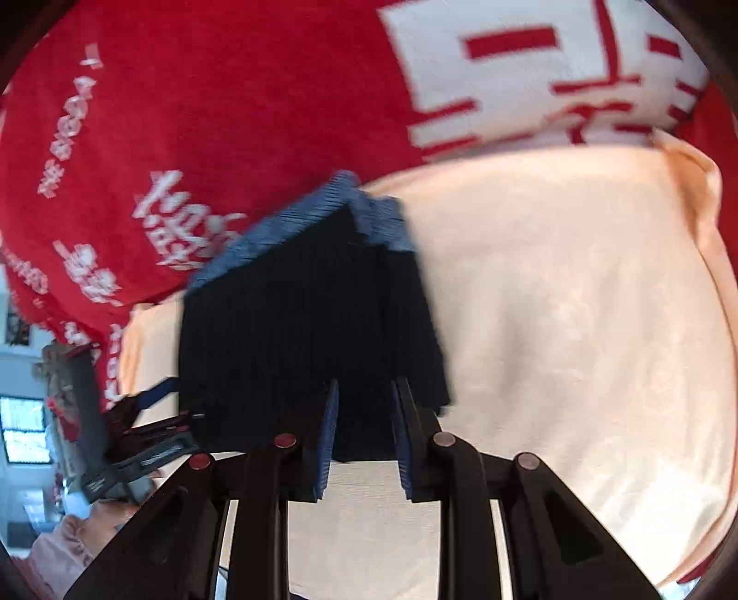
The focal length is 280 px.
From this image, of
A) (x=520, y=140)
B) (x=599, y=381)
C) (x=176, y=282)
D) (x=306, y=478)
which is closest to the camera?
(x=306, y=478)

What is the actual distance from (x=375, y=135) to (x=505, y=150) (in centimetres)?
11.6

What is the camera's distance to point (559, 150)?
0.564 ft

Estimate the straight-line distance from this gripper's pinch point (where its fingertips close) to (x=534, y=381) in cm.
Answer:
11.7

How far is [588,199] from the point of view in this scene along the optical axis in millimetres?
158

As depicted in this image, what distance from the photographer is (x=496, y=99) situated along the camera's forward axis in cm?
14.4

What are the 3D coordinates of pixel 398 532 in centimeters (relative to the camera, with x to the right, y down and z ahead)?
(3.0, 17.7, 17.8)

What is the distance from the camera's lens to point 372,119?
0.566ft

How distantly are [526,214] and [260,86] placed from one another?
218mm

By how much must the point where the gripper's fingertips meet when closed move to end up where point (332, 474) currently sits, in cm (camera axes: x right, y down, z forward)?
(-2.6, 10.3, 8.6)

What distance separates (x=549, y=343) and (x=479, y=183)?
0.137m

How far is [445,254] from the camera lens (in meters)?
0.211

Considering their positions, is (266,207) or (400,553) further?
(266,207)

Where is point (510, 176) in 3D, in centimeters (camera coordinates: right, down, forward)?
(12.2, -11.2, 19.3)

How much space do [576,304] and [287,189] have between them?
0.809 ft

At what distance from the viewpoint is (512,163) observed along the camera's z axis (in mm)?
192

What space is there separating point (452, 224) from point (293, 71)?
0.547 feet

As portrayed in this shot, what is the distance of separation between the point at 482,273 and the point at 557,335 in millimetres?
71

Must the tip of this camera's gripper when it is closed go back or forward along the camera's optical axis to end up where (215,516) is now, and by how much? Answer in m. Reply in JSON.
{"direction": "back", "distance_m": 0.075}

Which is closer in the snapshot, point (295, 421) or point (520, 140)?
point (295, 421)

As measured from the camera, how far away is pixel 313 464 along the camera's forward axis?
73 mm

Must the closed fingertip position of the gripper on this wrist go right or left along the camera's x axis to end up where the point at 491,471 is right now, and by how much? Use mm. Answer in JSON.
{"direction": "right", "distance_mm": 36}

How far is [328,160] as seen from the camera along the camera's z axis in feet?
0.674

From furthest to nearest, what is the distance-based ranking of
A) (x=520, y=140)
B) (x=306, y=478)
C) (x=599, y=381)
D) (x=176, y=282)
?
(x=176, y=282) > (x=520, y=140) > (x=599, y=381) > (x=306, y=478)

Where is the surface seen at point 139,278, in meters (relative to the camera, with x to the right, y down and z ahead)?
(-0.364, -0.055, 0.360)

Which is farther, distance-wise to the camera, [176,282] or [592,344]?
[176,282]

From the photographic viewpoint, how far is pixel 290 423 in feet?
0.296
